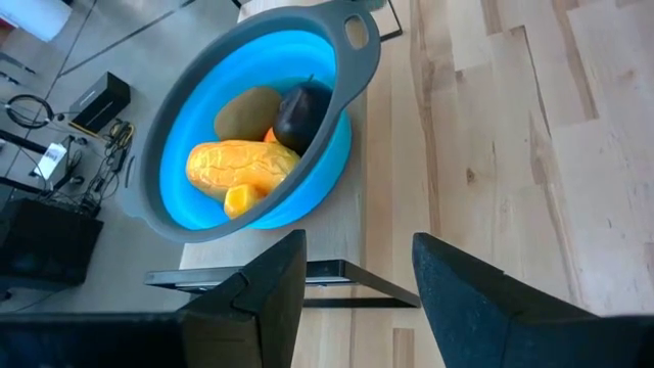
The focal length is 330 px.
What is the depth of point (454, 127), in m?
0.40
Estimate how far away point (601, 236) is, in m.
0.29
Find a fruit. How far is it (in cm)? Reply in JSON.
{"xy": [305, 103], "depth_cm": 25.1}
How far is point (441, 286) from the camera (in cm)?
8.4
